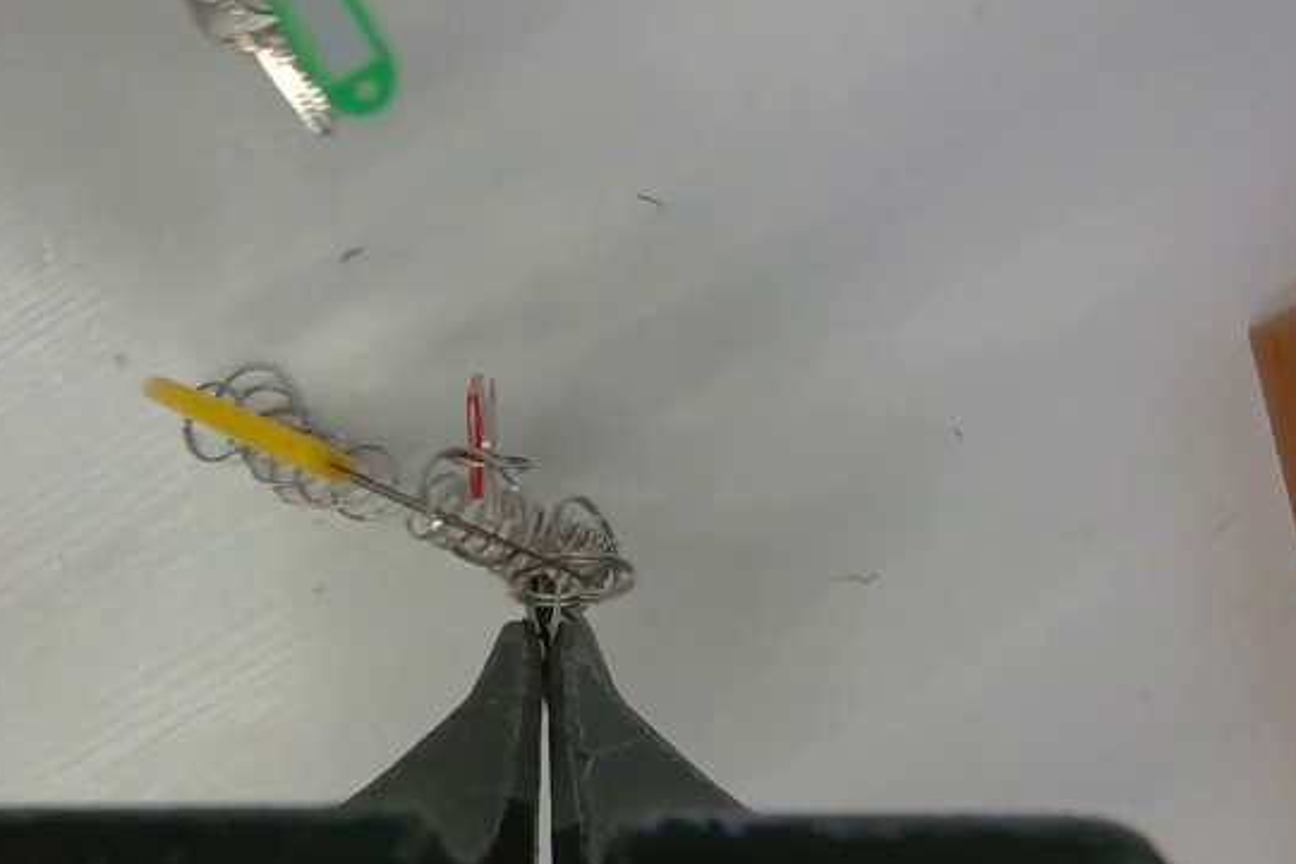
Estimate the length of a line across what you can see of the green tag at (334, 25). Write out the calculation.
Actual span: about 2.2 cm
Endpoints: (293, 47), (365, 10)
Span in pixels = sqrt((365 - 293)^2 + (47 - 10)^2) = 81 px
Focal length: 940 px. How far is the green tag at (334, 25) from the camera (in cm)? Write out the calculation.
Depth = focal length * actual span / span in pixels = 940 * 2.2 / 81 = 25.5 cm
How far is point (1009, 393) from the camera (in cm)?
30.5
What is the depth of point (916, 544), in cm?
30.8
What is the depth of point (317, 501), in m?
0.274
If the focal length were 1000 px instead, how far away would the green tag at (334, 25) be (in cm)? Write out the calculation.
Depth = focal length * actual span / span in pixels = 1000 * 2.2 / 81 = 27.2 cm
